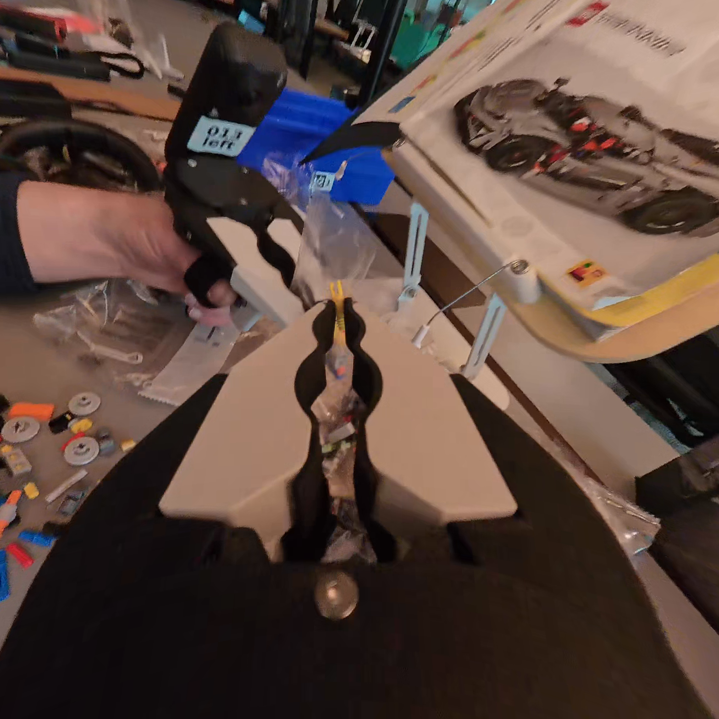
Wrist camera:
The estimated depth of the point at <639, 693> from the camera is 4.6 cm.
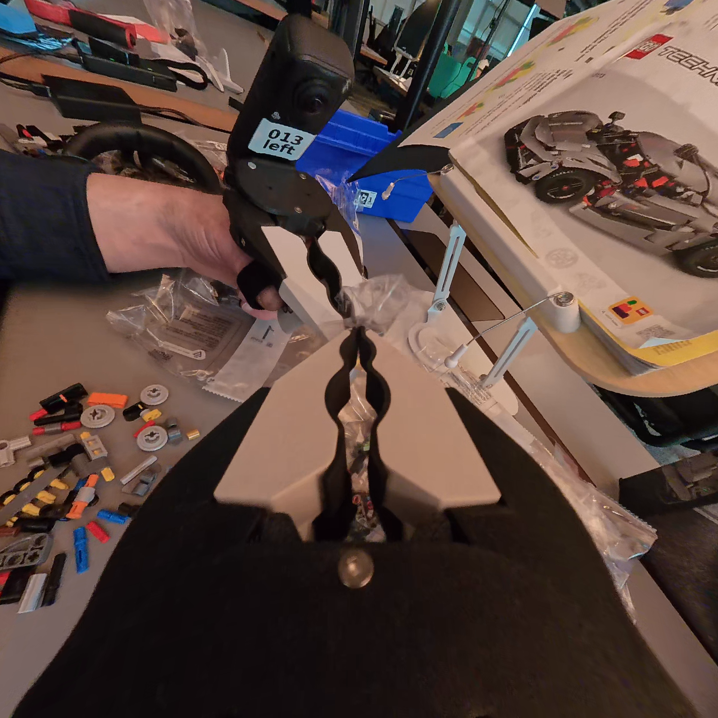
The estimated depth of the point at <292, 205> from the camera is 21.2 cm.
